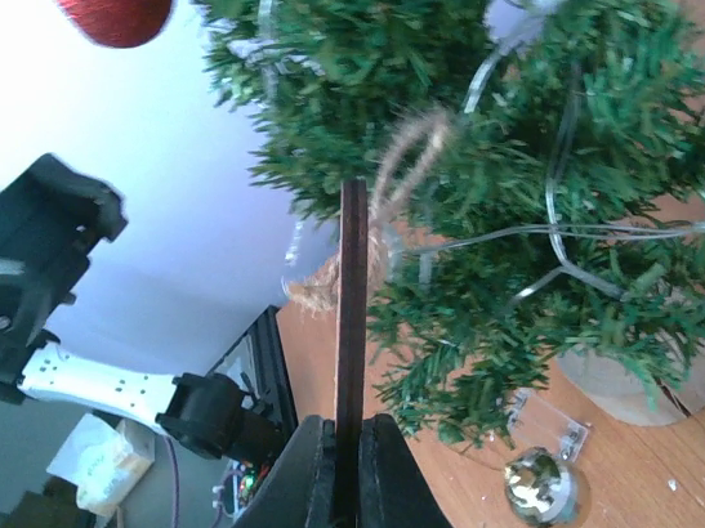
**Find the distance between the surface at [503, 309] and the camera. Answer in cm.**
approx. 21.5 centimeters

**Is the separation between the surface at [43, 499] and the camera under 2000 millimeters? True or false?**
false

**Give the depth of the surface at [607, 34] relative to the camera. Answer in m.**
approx. 0.173 meters

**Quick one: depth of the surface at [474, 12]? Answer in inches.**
approx. 6.6 inches

